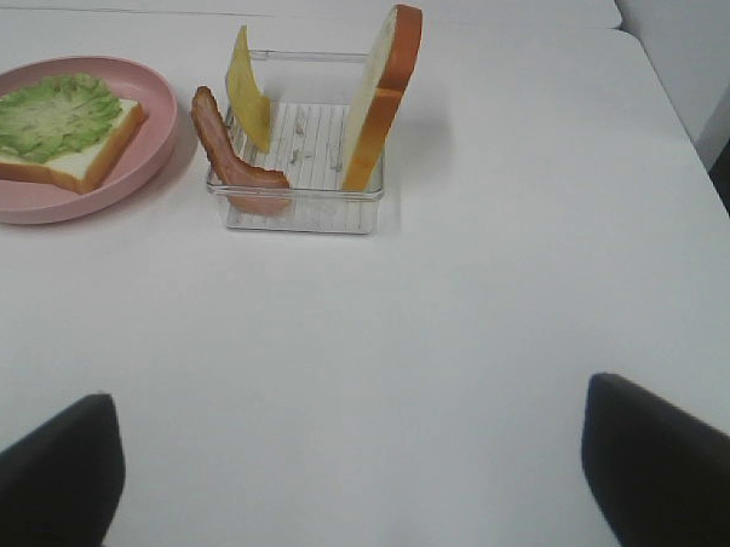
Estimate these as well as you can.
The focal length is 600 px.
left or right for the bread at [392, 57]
Right
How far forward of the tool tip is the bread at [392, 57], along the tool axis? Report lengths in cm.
33.8 centimetres
